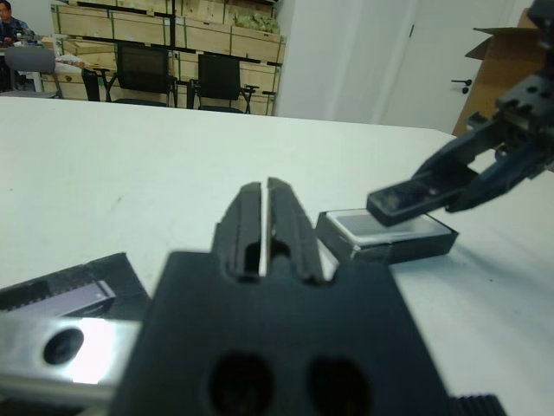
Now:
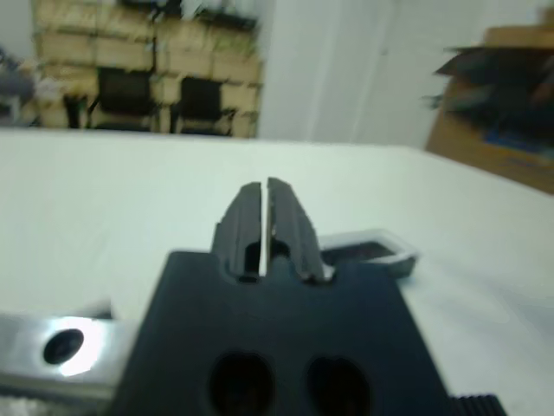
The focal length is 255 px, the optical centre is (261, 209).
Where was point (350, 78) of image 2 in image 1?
[375, 56]
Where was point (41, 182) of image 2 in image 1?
[58, 146]
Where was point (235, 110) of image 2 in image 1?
[254, 87]
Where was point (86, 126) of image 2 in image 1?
[105, 101]
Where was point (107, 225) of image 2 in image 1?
[123, 189]
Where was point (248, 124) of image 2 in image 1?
[267, 102]
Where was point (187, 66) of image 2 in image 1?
[206, 41]
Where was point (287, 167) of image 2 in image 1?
[307, 143]
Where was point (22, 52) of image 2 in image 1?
[43, 25]
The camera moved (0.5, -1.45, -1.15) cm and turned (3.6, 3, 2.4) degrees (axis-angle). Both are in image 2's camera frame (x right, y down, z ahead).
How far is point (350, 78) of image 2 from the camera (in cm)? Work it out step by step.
Same point in image 1: (375, 56)
Lens distortion: small
Without the rotation = (375, 56) rotated by (-3.6, -3, -2.4) degrees = (350, 76)
Shift in y = 76 - 78 = -2 px, too small to triangulate
Depth ≈ 244.3 cm
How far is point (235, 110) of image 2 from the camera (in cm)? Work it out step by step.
Same point in image 1: (254, 87)
Lens distortion: small
Without the rotation = (254, 87) rotated by (-3.6, -3, -2.4) degrees = (236, 106)
Shift in y = 106 - 110 = -4 px, too small to triangulate
Depth ≈ 230.5 cm
